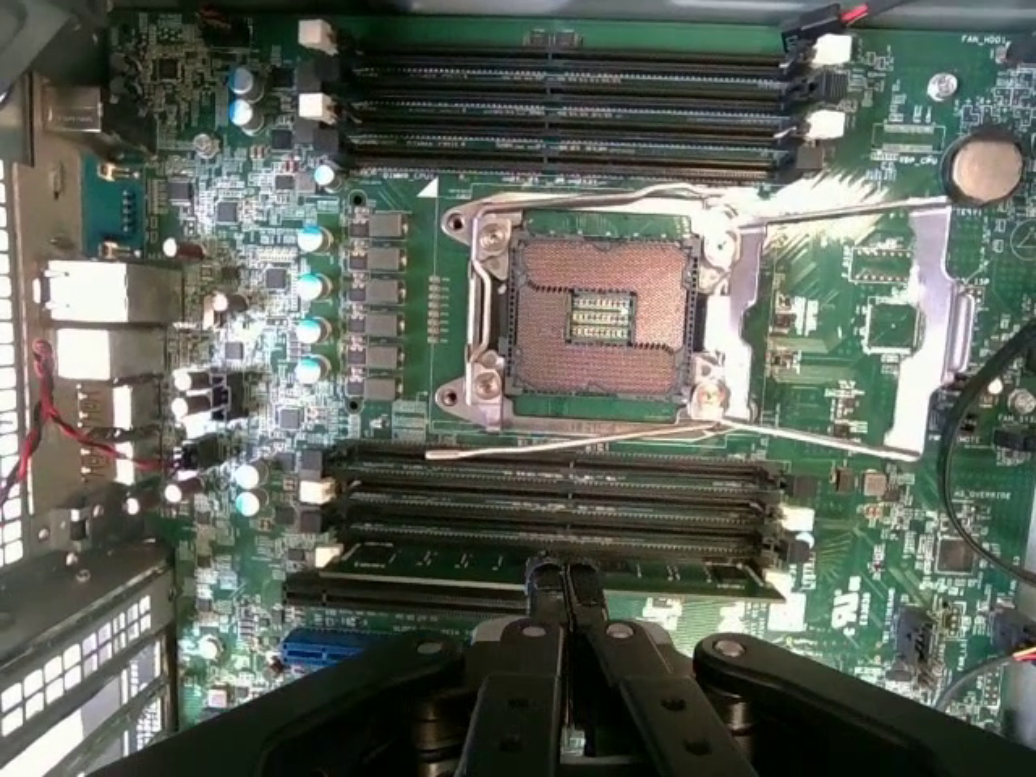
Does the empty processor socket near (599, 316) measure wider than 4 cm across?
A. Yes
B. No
A
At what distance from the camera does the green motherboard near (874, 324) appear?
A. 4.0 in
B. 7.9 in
B
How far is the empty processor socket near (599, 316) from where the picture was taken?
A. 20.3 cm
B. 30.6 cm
A
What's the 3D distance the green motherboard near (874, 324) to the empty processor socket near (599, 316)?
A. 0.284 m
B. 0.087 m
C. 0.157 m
B
